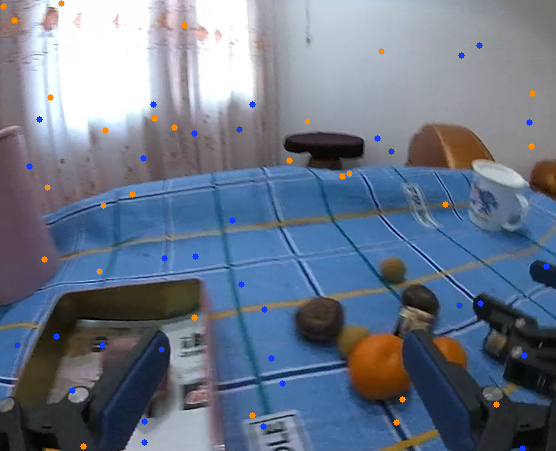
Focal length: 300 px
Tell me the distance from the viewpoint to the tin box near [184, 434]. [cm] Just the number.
14.8
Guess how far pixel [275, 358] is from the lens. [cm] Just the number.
21.1
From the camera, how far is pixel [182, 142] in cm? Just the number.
141.3
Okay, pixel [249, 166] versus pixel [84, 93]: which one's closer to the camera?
pixel [84, 93]
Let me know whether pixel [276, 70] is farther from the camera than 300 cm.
no
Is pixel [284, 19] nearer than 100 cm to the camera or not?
no
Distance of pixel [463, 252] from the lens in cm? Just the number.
33.6
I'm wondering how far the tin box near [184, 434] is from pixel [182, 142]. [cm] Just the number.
144.7
